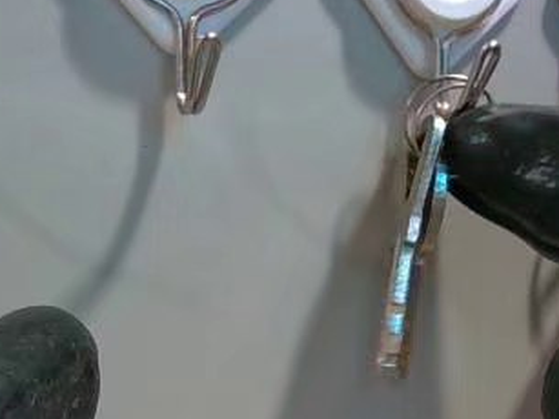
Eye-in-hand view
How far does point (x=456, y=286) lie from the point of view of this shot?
around 190 mm
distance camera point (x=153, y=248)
around 160 mm
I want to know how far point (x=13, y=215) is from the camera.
around 148 mm
